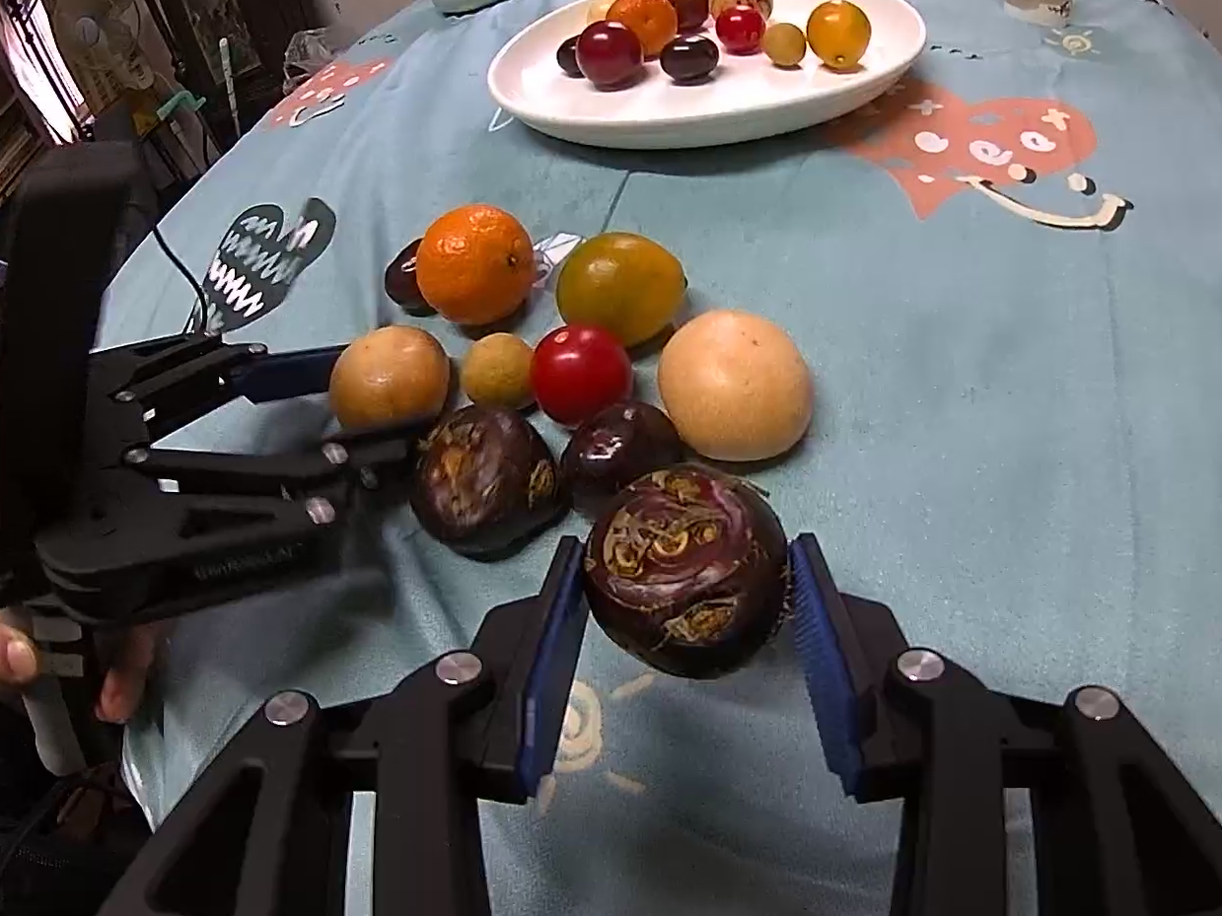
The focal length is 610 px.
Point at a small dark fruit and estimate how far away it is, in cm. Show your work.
Location: (626, 442)
Opposite edges: (565, 485), (668, 419)
Size in the image = √((668 − 565)² + (485 − 419)²) = 122 px
Physical size ≈ 3.3 cm
Distance from the camera = focal length × physical size ÷ size in the image = 610 × 3.3 ÷ 122 = 16.5 cm
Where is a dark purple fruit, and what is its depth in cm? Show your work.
Location: (686, 557)
Opposite edges: (605, 515), (777, 625)
Size in the image = √((777 − 605)² + (625 − 515)²) = 204 px
Physical size ≈ 3.9 cm
Distance from the camera = focal length × physical size ÷ size in the image = 610 × 3.9 ÷ 204 = 11.7 cm
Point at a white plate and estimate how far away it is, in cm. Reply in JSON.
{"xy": [702, 121], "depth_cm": 23.5}
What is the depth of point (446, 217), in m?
0.210
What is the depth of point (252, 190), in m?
0.366
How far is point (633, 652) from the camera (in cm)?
10.7
